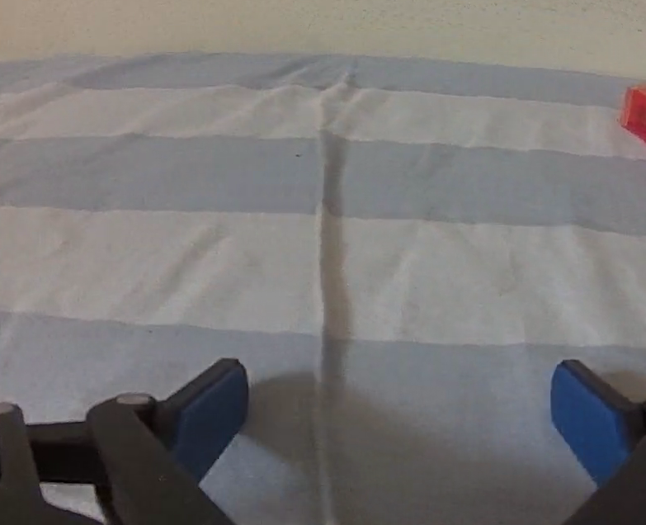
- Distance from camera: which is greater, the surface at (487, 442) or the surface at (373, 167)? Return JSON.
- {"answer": "surface at (373, 167)"}
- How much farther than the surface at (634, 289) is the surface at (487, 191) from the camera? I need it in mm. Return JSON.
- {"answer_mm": 48}
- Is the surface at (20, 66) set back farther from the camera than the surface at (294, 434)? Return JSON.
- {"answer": true}
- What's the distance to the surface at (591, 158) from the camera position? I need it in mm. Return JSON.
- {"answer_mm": 258}
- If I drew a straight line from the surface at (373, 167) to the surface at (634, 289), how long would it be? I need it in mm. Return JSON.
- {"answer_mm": 118}
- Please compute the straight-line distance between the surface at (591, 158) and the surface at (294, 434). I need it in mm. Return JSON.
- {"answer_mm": 188}
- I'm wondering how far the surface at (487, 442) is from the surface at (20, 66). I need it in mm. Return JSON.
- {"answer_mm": 380}
